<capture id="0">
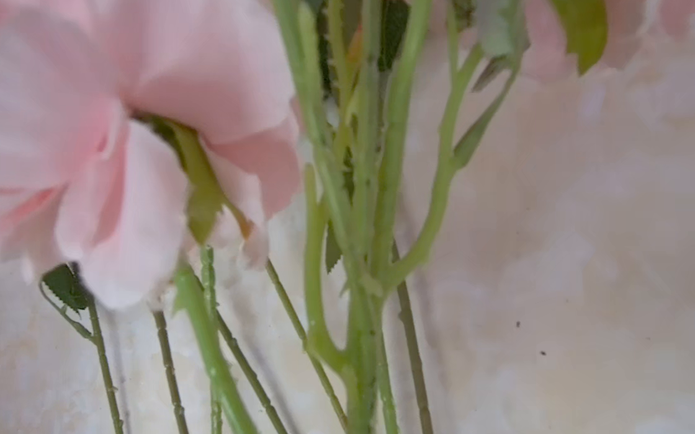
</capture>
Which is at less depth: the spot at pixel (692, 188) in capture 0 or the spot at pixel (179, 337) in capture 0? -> spot at pixel (692, 188) in capture 0
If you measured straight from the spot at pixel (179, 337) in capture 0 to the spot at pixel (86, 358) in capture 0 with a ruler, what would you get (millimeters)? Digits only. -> 85
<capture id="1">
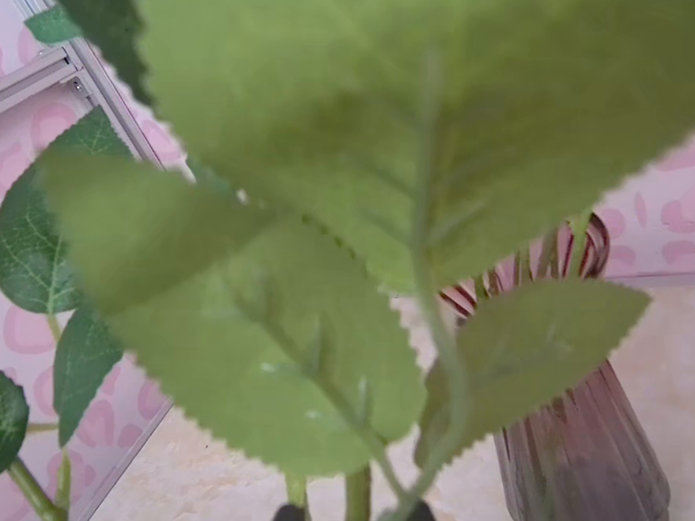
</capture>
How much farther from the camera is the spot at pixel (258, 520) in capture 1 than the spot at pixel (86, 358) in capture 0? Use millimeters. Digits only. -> 234
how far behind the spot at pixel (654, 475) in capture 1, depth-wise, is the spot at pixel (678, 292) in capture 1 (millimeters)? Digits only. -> 159
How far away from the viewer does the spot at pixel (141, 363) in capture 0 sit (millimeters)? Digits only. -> 238
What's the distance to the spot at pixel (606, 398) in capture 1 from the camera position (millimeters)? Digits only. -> 293
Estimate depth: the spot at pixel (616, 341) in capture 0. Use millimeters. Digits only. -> 134
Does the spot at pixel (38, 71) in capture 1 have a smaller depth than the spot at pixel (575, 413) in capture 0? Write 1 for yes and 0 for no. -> 0
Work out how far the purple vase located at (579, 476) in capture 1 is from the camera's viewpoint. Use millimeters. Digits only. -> 304
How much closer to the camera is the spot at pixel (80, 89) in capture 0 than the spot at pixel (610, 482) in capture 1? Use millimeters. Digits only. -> 239
